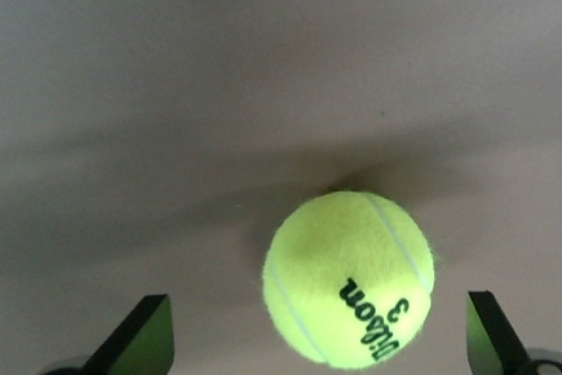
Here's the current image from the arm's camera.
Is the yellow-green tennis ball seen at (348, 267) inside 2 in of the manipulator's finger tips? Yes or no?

yes

